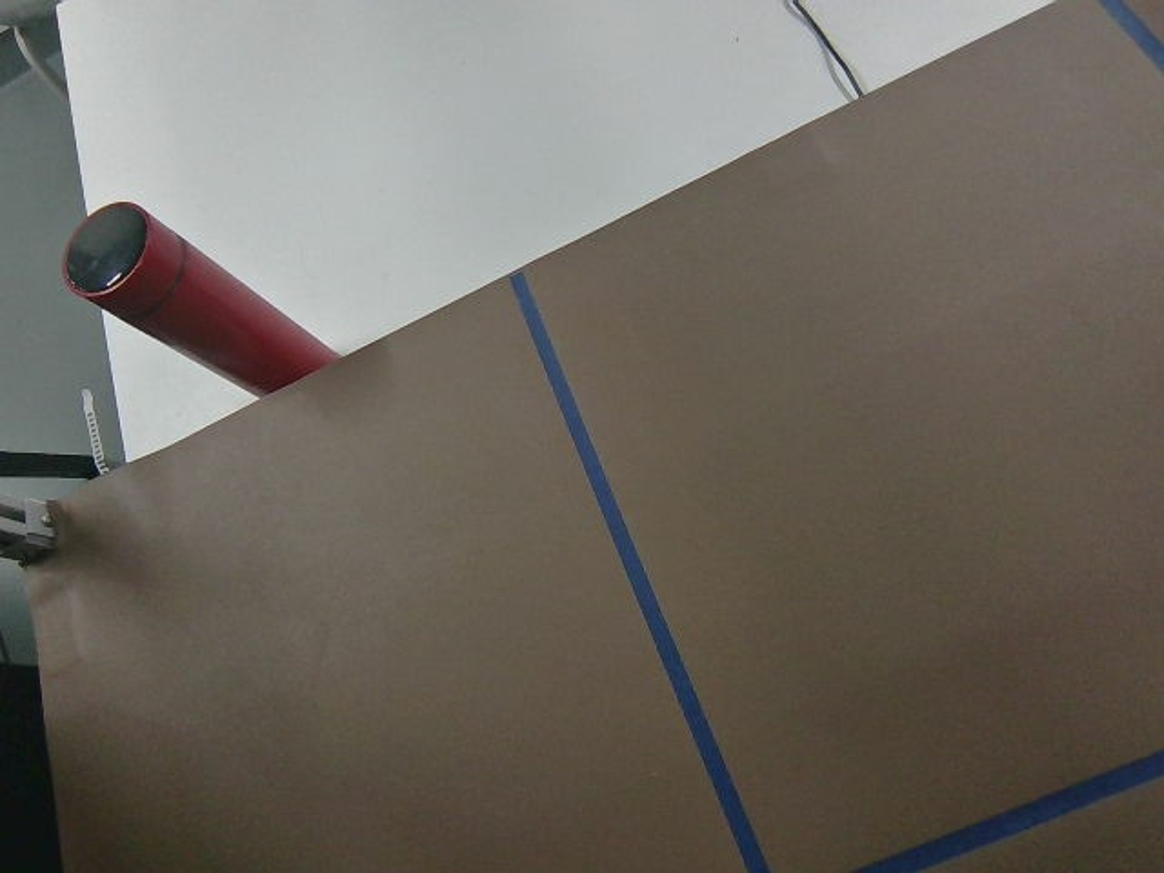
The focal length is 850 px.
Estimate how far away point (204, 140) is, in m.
0.828
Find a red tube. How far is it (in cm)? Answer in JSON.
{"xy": [128, 262], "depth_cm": 49.1}
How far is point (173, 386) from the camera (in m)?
0.733
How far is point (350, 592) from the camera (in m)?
0.523
